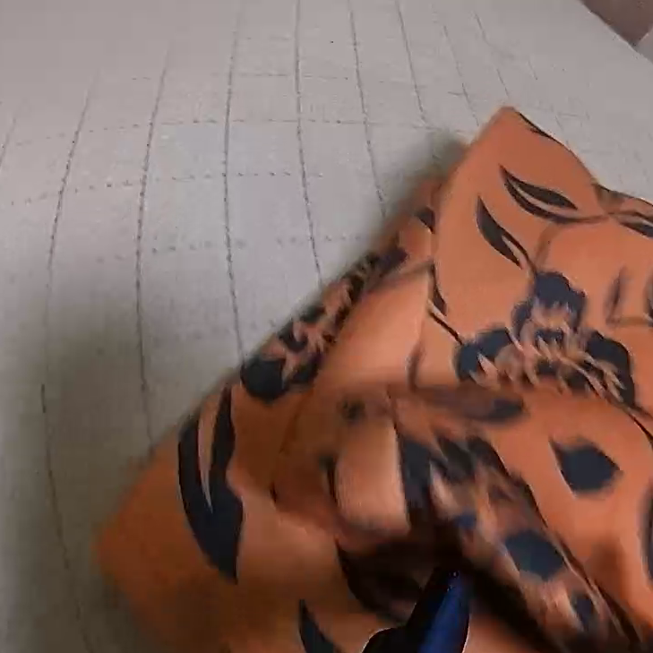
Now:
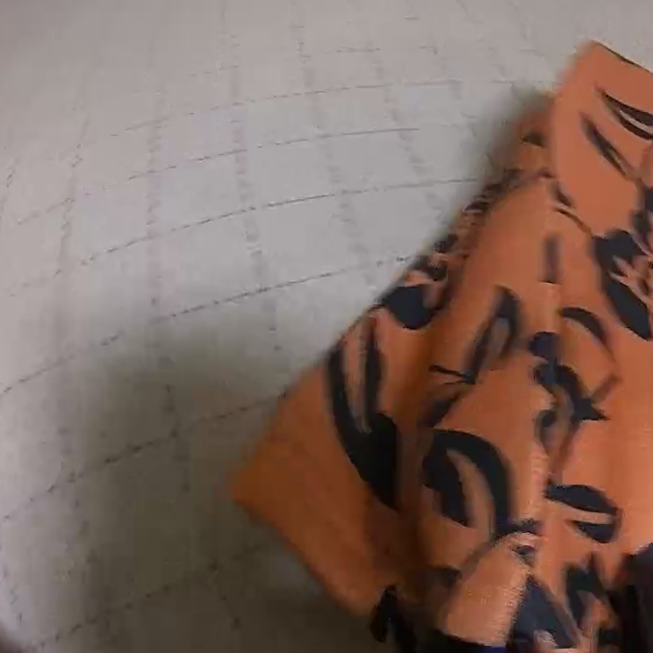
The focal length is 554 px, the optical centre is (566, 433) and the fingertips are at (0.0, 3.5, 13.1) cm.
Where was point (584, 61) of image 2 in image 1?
[494, 134]
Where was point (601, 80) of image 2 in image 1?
[506, 157]
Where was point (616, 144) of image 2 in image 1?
[510, 228]
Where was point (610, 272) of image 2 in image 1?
[469, 371]
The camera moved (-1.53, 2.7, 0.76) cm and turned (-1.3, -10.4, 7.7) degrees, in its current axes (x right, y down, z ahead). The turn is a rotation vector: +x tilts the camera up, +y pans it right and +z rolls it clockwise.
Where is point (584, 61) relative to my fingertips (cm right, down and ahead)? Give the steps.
In image 1: (494, 134)
Lens distortion: too large to triangulate
Depth ~ 19.4 cm
Right of the camera ~ 0.8 cm
Down from the camera ~ -15.6 cm
Offset = (right, down, depth) - fingertips = (0.8, -15.6, 19.4) - (0.0, 3.5, 13.1) = (0.8, -19.1, 6.3) cm
Between the fingers? no
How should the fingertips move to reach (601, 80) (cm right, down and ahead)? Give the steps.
In image 1: (506, 157)
Lens distortion: too large to triangulate
Depth ~ 19.4 cm
Right of the camera ~ 1.4 cm
Down from the camera ~ -14.5 cm
Offset = (right, down, depth) - fingertips = (1.4, -14.5, 19.4) - (0.0, 3.5, 13.1) = (1.4, -18.0, 6.3) cm
Between the fingers? no
